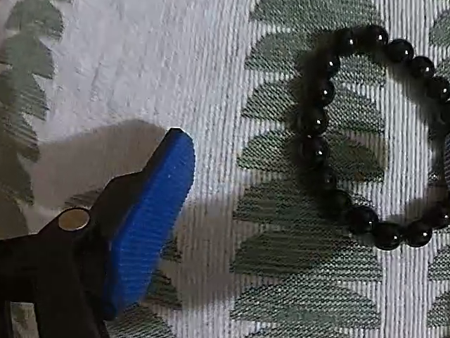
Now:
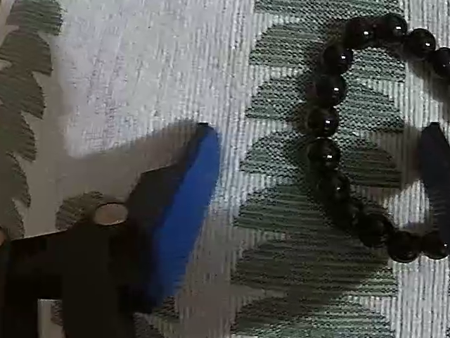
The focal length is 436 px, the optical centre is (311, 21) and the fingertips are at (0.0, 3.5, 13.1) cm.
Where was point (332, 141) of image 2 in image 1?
[321, 139]
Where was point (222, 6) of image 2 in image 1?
[219, 15]
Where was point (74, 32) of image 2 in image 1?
[75, 37]
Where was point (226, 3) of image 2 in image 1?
[223, 13]
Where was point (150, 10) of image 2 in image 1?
[150, 18]
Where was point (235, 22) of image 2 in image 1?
[232, 30]
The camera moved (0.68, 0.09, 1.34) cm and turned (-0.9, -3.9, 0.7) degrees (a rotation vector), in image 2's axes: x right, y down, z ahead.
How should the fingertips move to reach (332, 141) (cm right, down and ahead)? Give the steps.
Match in image 1: (321, 139)
Lens distortion: small
Without the rotation = (321, 139) rotated by (0.9, 3.9, -0.7) degrees = (352, 132)
Shift in x = 352 - 332 = 20 px
Pixels from centre = 352 - 311 = 41 px
Depth = (focal length × move right - pixels from centre × move ahead) / shift = (436 × 0.68 - 41 × 1.34) / 20 = (296.48 - 54.94) / 20 = 241.54 / 20 = 12.1 cm
Right of the camera = (x - centre x) × depth / focal length = (332 - 311) × 12.1 / 436 = 0.6 cm
Down from the camera = (y - centre y) × depth / focal length = (141 - 21) × 12.1 / 436 = 3.3 cm
Offset = (right, down, depth) - fingertips = (0.6, 3.3, 12.1) - (0.0, 3.5, 13.1) = (0.6, -0.2, -1.0) cm
Is that point where the fingertips would close? yes
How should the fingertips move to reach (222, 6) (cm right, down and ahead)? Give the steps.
Match in image 1: (219, 15)
Lens distortion: small
Without the rotation = (219, 15) rotated by (0.9, 3.9, -0.7) degrees = (249, 9)
Shift in x = 249 - 222 = 27 px
Pixels from centre = 249 - 311 = -62 px
Depth = (focal length × move right - pixels from centre × move ahead) / shift = (436 × 0.68 - (-62) × 1.34) / 27 = (296.48 - (-83.08)) / 27 = 379.56 / 27 = 14.1 cm
Right of the camera = (x - centre x) × depth / focal length = (222 - 311) × 14.1 / 436 = -2.9 cm
Down from the camera = (y - centre y) × depth / focal length = (6 - 21) × 14.1 / 436 = -0.5 cm
Offset = (right, down, depth) - fingertips = (-2.9, -0.5, 14.1) - (0.0, 3.5, 13.1) = (-2.9, -4.0, 1.0) cm
Is that point where the fingertips would close? no
